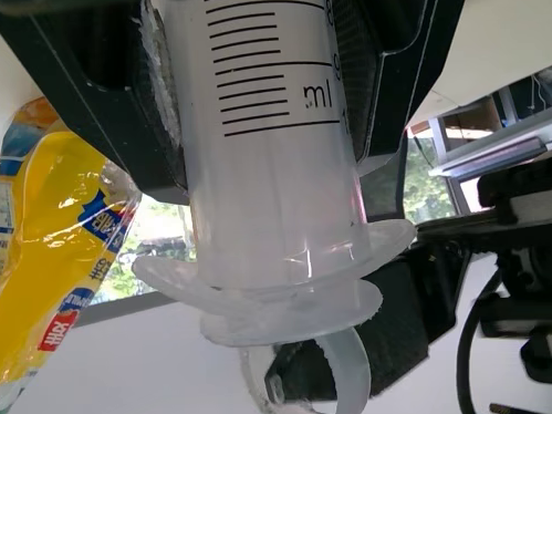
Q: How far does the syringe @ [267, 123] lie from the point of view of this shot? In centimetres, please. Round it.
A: 8 cm
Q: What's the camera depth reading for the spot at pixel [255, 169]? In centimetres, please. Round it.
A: 8 cm
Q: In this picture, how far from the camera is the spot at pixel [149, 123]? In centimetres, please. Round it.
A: 7 cm
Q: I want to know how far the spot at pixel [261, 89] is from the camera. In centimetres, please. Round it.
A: 8 cm
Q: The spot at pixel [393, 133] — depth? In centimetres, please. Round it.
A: 8 cm
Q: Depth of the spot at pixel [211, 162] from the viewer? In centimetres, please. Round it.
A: 8 cm
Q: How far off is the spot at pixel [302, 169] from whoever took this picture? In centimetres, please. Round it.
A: 8 cm
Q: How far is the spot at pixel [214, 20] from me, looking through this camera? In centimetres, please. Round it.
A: 8 cm
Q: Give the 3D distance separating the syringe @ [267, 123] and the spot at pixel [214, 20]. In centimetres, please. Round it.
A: 2 cm
